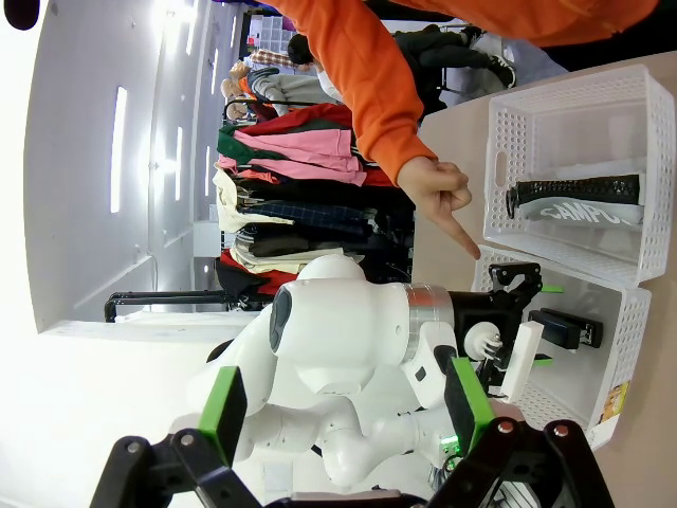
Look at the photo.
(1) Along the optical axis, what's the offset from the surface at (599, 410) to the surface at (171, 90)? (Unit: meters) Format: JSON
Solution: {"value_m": 3.88}
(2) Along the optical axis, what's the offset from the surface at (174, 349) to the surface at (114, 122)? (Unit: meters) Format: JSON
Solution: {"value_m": 0.99}
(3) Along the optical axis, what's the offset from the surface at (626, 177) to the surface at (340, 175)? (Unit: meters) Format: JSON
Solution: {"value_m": 1.50}
